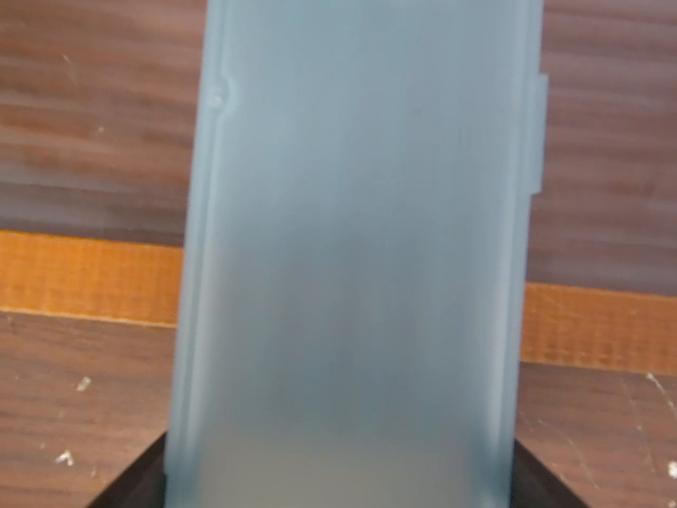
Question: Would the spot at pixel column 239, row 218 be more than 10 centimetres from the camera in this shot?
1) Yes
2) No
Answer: 2)

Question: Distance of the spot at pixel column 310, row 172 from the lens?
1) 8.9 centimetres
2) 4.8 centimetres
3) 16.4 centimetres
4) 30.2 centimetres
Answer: 1)

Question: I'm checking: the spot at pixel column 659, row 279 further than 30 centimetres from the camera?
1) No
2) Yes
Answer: 1)

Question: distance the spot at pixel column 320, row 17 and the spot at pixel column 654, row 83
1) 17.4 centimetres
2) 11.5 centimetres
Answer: 2)

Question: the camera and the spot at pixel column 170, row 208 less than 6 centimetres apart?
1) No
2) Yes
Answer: 1)

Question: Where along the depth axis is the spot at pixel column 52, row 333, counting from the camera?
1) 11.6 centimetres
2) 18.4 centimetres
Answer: 1)

